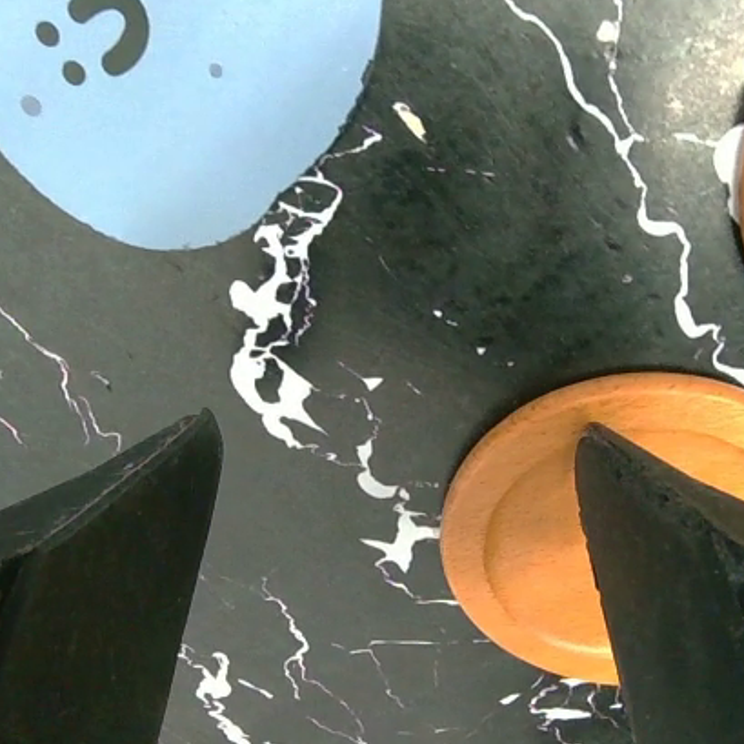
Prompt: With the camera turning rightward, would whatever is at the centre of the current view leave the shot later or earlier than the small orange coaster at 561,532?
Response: Earlier.

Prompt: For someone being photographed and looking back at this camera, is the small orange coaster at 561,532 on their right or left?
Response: Left.

